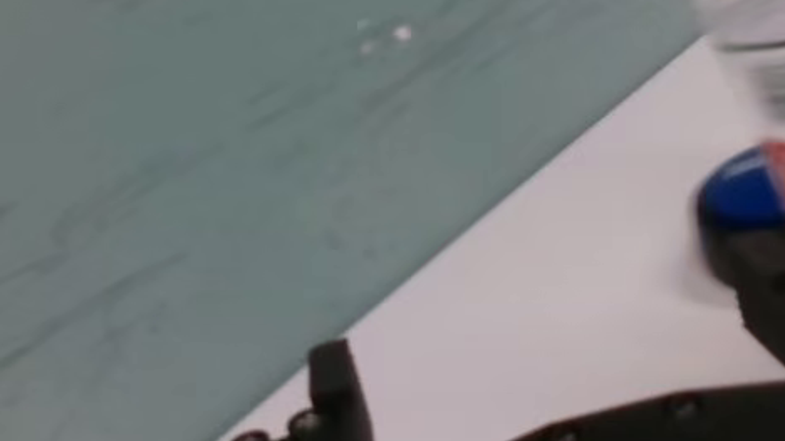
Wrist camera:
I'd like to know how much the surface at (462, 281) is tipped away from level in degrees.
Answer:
0 degrees
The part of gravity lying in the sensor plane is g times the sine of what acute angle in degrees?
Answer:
68 degrees
